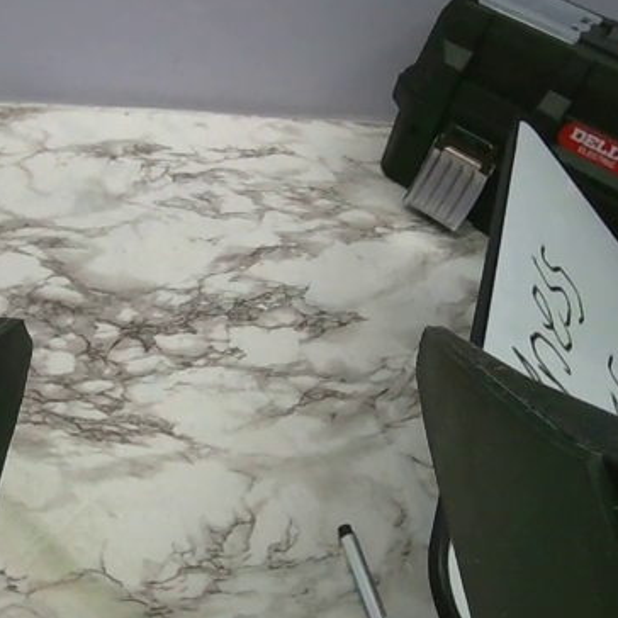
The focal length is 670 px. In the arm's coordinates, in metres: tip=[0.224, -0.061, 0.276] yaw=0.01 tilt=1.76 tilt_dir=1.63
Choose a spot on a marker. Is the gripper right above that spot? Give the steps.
Marker: pixel (370, 601)
Going straight down, the gripper lands: below the image
Error right in the image ≈ 0.139 m
Error up in the image ≈ 0.068 m
Image right, in the arm's axes = (cos(yaw), sin(yaw)) = (cos(0.01), sin(0.01)) = (1.000, 0.010)
Image up, in the arm's axes = (-sin(yaw), cos(yaw)) = (-0.010, 1.000)
Move = error right × image right + error up × image up = 0.139 × (1.000, 0.010) + 0.068 × (-0.010, 1.000) = (0.138, 0.069) m
New position = tip + move = (0.224, -0.061) + (0.138, 0.069) = (0.362, 0.008) m
Distance to move = √(0.138² + 0.069²) = 0.154 m
Lined up (within 0.02 m)? 0.154 ≥ 0.02, so no
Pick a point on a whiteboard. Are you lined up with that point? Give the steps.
Whiteboard: pixel (579, 321)
Going straight down, the gripper lands: below the image
Error right in the image ≈ 0.245 m
Error up in the image ≈ 0.187 m
Image right, in the arm's axes = (cos(yaw), sin(yaw)) = (cos(0.01), sin(0.01)) = (1.000, 0.010)
Image up, in the arm's axes = (-sin(yaw), cos(yaw)) = (-0.010, 1.000)
Move = error right × image right + error up × image up = 0.245 × (1.000, 0.010) + 0.187 × (-0.010, 1.000) = (0.243, 0.189) m
New position = tip + move = (0.224, -0.061) + (0.243, 0.189) = (0.467, 0.128) m
Distance to move = √(0.243² + 0.189²) = 0.308 m
Lined up (within 0.02 m)? 0.308 ≥ 0.02, so no
